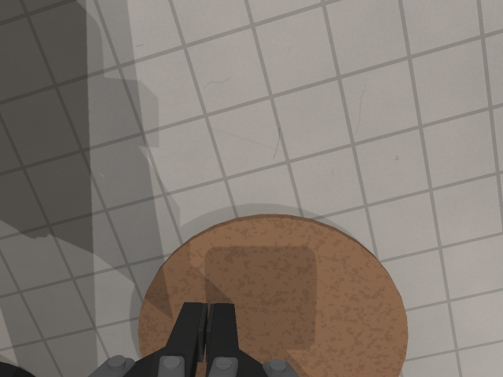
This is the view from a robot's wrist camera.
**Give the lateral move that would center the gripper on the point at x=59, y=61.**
4.6 centimeters left

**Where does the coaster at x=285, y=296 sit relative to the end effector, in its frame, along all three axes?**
2.8 centimeters right, then 0.9 centimeters up, then 0.0 centimeters back

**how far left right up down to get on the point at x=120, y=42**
2.6 centimeters left, then 9.7 centimeters up

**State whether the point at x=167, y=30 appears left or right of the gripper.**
left

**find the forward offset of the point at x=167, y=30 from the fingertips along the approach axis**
0.5 centimeters

